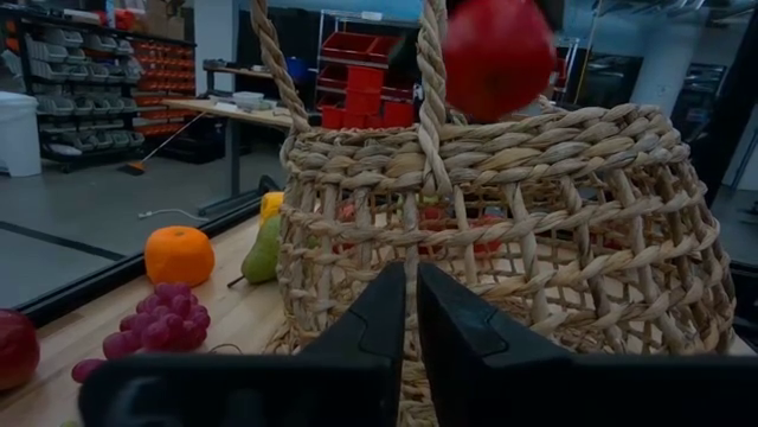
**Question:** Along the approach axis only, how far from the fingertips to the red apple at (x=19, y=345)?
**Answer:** approximately 135 mm

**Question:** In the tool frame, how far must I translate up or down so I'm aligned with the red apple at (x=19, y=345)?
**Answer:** down: 131 mm

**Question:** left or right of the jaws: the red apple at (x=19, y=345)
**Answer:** left

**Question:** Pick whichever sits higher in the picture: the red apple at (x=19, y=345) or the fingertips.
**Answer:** the fingertips

